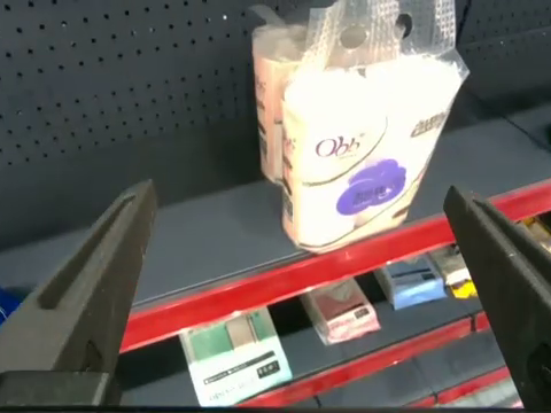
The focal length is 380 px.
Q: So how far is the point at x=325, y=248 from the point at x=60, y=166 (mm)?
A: 405mm
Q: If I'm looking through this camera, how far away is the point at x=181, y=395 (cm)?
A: 69.6cm
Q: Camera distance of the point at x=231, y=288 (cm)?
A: 40.5cm
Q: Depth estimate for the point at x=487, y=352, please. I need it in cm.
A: 112.9cm
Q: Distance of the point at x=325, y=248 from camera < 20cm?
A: no
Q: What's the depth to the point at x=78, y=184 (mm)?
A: 523mm
